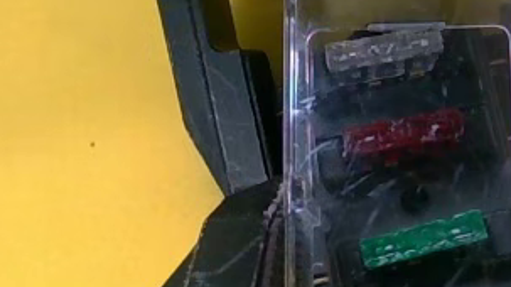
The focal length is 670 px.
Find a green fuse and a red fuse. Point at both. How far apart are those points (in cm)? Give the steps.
Green fuse: pixel (464, 228), depth: about 9.4 cm
Red fuse: pixel (427, 134), depth: about 9.9 cm
Difference across the image: about 1.4 cm
Depth difference = 9.9 - 9.4 = 0.5 cm
Distance = sqrt(difference across the image^2 + depth difference^2) = sqrt(1.4^2 + 0.5^2) = 1.5 cm
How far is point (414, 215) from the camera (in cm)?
9.7
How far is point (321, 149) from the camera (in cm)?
10.0
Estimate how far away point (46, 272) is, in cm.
12.5
